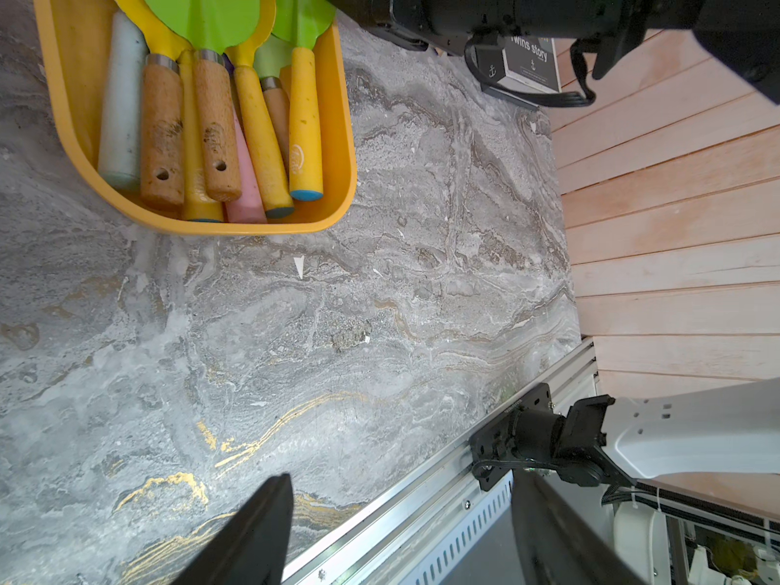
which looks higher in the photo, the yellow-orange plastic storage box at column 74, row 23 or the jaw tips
the yellow-orange plastic storage box at column 74, row 23

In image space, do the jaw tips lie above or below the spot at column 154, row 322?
below

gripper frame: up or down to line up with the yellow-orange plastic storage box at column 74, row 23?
up

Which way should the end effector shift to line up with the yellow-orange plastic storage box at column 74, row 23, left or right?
left

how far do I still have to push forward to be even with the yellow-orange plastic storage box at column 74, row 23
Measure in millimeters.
185

